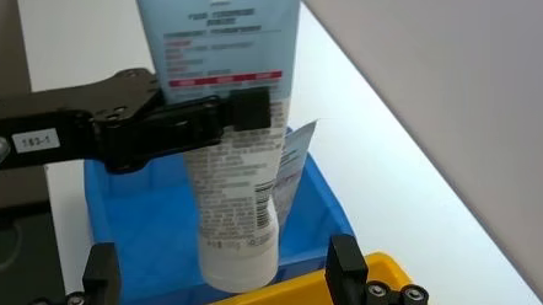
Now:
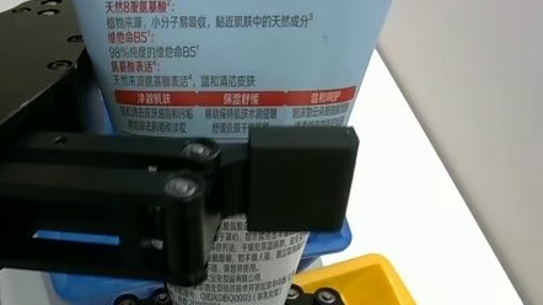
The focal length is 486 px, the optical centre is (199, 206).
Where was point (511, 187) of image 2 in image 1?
[506, 192]
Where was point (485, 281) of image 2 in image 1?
[495, 278]
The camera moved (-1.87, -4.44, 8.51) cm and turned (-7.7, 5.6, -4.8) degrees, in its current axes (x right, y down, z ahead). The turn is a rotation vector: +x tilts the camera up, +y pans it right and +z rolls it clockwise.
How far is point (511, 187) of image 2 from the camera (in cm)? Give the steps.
Match in image 1: (506, 192)
Lens distortion: small
Corrected for the turn = (506, 192) rotated by (7.7, -5.6, 4.8) degrees = (448, 151)
Parallax in x = 448 - 511 = -63 px
Pixels from centre = 448 - 199 = 249 px
Depth = (focal length × move right - pixels from centre × move ahead) / parallax = (486 × (-1.87) - 249 × 8.51) / (-63) = (-908.82 - 2118.99) / (-63) = -3027.81 / (-63) = 48.1 cm
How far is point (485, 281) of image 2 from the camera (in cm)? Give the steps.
Match in image 1: (495, 278)
Lens distortion: small
Corrected for the turn = (495, 278) rotated by (7.7, -5.6, 4.8) degrees = (426, 231)
Parallax in x = 426 - 485 = -59 px
Pixels from centre = 426 - 199 = 227 px
Depth = (focal length × move right - pixels from centre × move ahead) / parallax = (486 × (-1.87) - 227 × 8.51) / (-59) = (-908.82 - 1931.77) / (-59) = -2840.59 / (-59) = 48.1 cm
